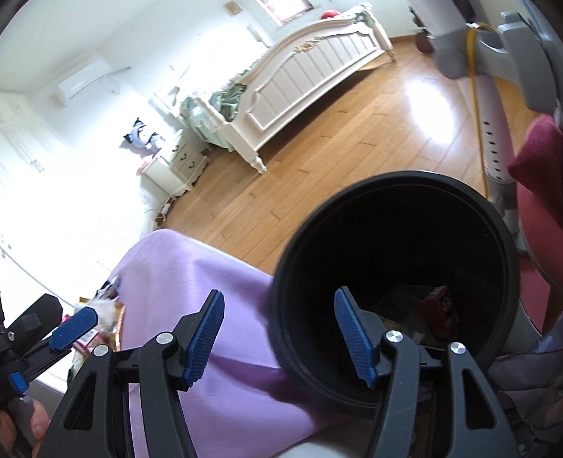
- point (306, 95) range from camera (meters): 1.5
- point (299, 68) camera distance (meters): 1.4
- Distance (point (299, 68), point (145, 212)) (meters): 2.3
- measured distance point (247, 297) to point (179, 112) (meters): 3.5
